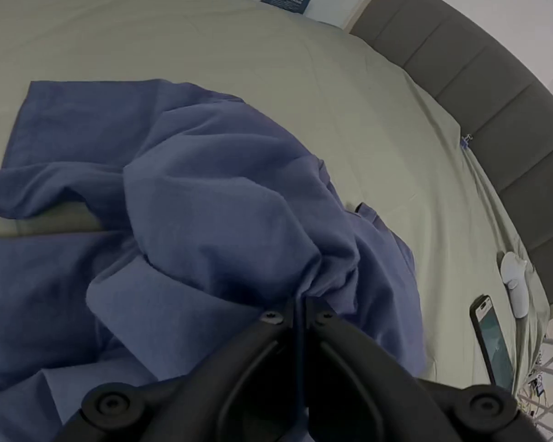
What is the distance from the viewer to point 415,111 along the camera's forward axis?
0.499 meters

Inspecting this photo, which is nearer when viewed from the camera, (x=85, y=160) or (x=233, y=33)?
(x=85, y=160)

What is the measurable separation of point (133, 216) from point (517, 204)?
2.313ft

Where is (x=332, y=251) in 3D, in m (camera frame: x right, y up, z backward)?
(0.026, -0.015, -0.121)

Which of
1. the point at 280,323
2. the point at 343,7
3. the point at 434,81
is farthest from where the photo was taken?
the point at 343,7

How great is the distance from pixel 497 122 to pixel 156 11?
2.527 feet

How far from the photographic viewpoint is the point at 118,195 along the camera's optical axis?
5.89 inches

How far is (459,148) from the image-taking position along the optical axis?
478mm

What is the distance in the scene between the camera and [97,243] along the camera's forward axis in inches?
5.53

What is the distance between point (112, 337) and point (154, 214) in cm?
8.5

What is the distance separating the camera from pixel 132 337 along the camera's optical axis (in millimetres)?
97

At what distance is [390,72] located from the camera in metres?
0.585

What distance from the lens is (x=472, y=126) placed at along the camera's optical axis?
49.6cm

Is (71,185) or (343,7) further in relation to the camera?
(343,7)

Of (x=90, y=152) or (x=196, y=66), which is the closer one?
(x=90, y=152)

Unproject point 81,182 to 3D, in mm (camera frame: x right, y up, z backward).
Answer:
(-130, 20, -141)

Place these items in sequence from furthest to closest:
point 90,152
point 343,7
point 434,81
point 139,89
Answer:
1. point 343,7
2. point 434,81
3. point 139,89
4. point 90,152

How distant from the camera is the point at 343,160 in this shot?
304 millimetres

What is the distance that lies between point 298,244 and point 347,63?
1.816ft

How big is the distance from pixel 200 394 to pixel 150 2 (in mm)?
567

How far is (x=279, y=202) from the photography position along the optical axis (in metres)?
0.115

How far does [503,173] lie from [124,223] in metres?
0.710

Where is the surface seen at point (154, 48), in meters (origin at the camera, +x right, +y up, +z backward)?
(-0.165, 0.216, -0.262)
